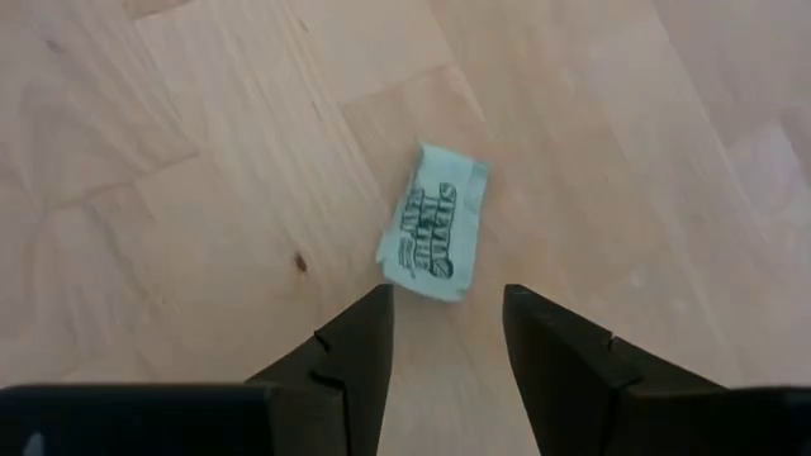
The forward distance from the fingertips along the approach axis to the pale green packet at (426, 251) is 3 centimetres.
